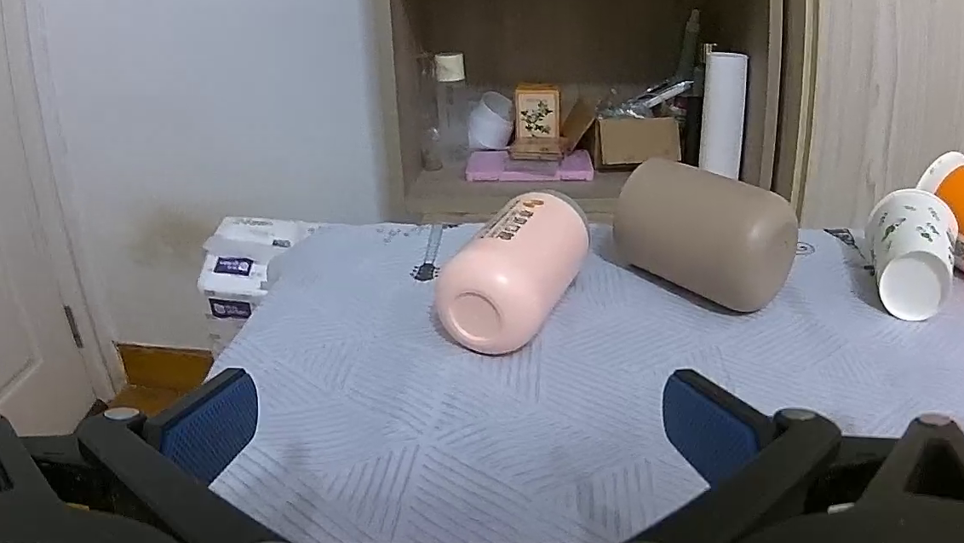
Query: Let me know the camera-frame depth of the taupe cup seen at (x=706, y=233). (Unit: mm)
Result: 357 millimeters
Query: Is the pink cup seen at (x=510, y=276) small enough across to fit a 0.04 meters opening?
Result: No
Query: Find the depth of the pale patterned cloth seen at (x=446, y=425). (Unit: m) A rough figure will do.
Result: 0.29 meters
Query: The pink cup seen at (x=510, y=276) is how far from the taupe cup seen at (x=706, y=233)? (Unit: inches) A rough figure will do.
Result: 5 inches
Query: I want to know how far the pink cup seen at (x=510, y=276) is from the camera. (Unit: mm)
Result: 320 millimeters
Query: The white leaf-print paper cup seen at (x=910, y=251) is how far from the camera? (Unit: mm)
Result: 321 millimeters
